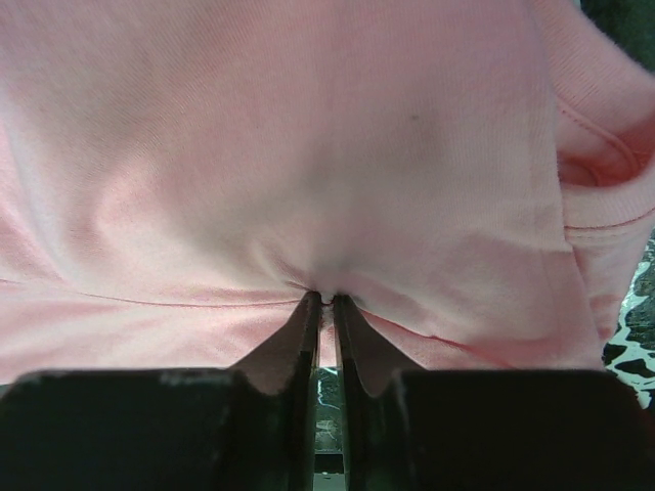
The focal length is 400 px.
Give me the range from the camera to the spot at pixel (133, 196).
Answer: 0.118 metres or so.
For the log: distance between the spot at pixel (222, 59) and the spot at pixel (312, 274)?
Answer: It comes to 0.068 metres.
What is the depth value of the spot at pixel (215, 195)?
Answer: Approximately 0.113 metres.
